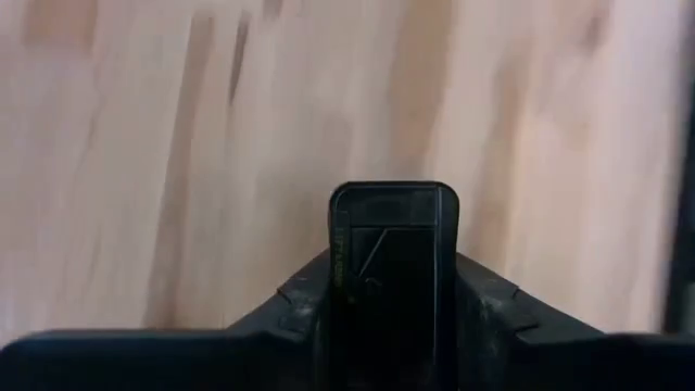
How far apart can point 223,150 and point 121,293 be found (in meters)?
0.085

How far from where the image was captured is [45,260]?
16.5cm

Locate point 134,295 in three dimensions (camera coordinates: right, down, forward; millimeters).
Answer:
(-105, 47, 170)

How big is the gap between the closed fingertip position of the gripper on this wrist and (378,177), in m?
0.080

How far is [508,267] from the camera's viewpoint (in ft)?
0.628

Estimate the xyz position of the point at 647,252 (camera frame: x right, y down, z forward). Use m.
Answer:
(0.172, 0.031, 0.201)

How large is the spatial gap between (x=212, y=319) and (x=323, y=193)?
3.28 inches

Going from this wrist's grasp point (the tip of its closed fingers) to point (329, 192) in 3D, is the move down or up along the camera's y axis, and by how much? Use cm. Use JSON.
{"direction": "up", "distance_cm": 2.2}

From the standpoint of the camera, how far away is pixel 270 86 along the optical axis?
0.179 m

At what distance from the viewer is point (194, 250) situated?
17.3 cm

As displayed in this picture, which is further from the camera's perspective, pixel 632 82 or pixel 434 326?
pixel 632 82

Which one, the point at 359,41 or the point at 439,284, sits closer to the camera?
the point at 439,284

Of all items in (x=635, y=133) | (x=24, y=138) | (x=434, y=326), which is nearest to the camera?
(x=434, y=326)

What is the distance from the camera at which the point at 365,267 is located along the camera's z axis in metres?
0.085

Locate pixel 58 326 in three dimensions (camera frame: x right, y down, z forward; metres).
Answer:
(-0.139, 0.061, 0.166)

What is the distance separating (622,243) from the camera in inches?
7.83

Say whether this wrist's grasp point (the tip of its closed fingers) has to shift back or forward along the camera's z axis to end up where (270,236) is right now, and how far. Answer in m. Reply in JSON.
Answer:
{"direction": "forward", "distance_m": 0.068}

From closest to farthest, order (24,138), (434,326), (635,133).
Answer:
(434,326), (24,138), (635,133)

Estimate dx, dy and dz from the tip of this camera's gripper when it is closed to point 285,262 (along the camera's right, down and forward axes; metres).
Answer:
(-0.043, 0.013, 0.069)

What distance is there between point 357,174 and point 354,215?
0.323 ft

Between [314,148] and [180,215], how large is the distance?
0.074 meters

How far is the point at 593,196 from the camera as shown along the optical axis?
197 millimetres

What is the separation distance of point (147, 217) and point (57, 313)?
2.40 inches

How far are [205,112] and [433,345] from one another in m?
0.151

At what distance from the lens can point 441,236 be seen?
85mm

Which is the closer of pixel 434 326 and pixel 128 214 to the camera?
pixel 434 326

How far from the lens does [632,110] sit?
0.659 feet
